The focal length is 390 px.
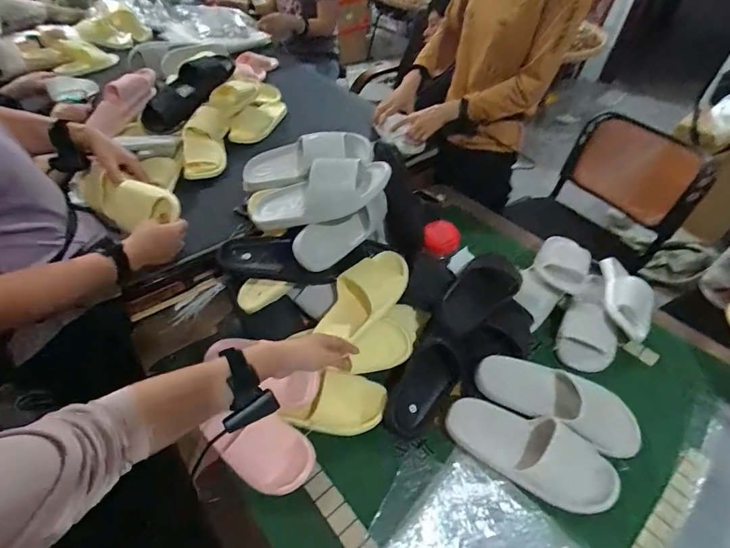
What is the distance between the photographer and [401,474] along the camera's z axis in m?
0.641

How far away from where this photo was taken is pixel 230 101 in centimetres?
111.7

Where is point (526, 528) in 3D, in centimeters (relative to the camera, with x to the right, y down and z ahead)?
(23.8, 37.6, 58.0)

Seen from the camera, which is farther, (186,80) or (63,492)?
(186,80)

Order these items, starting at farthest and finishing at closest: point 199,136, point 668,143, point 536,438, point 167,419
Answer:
point 668,143
point 199,136
point 536,438
point 167,419

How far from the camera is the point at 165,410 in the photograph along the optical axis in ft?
1.419

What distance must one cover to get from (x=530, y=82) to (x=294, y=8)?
42.98 inches

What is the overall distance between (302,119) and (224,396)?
1153mm

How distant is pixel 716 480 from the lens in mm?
625

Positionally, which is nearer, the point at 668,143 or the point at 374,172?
the point at 374,172

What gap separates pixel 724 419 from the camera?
0.675 metres

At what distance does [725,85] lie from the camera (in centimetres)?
163.2

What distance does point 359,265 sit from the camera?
0.739 meters

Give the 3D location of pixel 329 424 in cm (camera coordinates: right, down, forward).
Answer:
(-6.2, 26.2, 68.3)

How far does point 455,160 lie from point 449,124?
0.421ft

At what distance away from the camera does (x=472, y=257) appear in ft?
2.825

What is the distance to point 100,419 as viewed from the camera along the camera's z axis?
363 millimetres

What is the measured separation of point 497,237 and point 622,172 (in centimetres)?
118.1

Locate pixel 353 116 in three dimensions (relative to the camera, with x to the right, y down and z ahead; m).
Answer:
(-0.042, -0.587, 1.466)

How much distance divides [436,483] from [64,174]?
2.903 ft

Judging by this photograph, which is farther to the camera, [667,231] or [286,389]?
[667,231]

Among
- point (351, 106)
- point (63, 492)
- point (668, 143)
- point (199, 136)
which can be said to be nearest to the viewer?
point (63, 492)

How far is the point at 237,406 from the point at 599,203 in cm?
204.2
